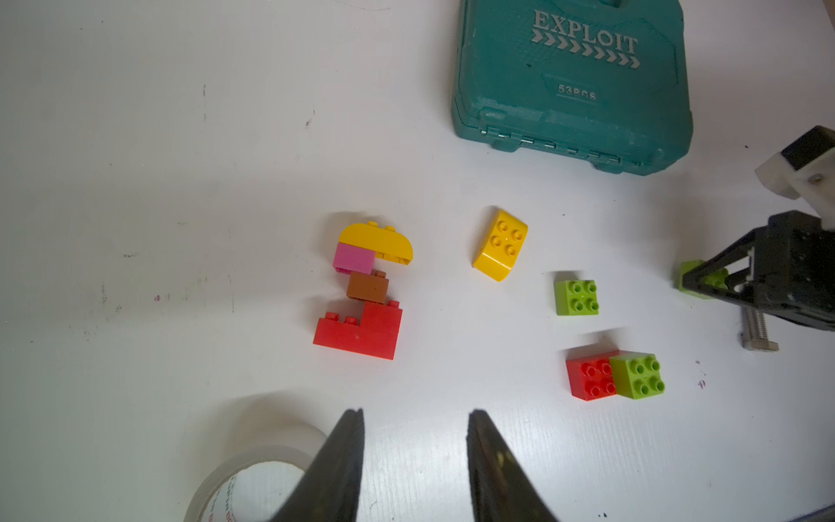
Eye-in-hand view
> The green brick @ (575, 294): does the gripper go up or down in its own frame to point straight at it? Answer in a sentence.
For pointing at the green brick @ (575, 294), the required vertical shift in the tool frame is down.
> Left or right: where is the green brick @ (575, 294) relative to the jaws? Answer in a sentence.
I'm going with right.
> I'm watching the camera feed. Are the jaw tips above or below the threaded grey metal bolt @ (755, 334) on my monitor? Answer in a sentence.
The jaw tips appear below the threaded grey metal bolt @ (755, 334) in the frame.
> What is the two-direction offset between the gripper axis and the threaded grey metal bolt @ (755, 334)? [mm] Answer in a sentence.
The gripper should go 364 millimetres right and 119 millimetres down.
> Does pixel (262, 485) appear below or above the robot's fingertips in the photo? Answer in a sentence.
In the photo, pixel (262, 485) is below the robot's fingertips.
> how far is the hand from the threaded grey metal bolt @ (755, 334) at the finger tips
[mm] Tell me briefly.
Around 424 millimetres, I'd say.
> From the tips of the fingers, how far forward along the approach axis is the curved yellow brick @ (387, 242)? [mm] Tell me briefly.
Estimated 163 millimetres.
